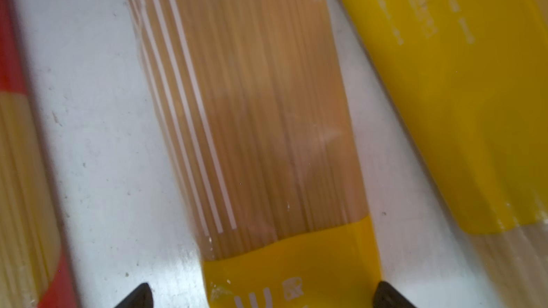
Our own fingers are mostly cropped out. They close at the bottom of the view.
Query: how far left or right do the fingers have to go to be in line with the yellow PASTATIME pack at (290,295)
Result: Right 1.1 centimeters
